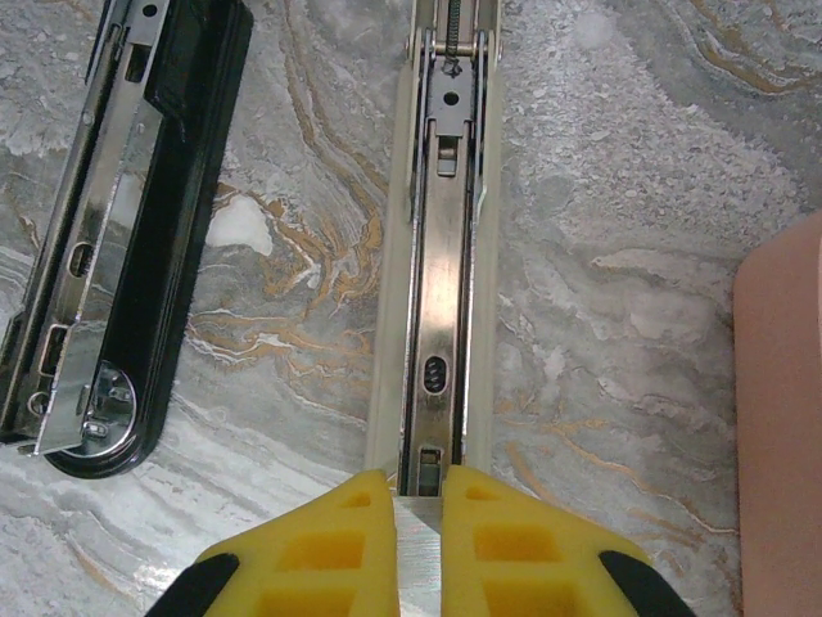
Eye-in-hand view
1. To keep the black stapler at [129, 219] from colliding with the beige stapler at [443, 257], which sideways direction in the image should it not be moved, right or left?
right
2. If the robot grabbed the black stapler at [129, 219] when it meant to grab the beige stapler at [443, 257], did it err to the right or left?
left
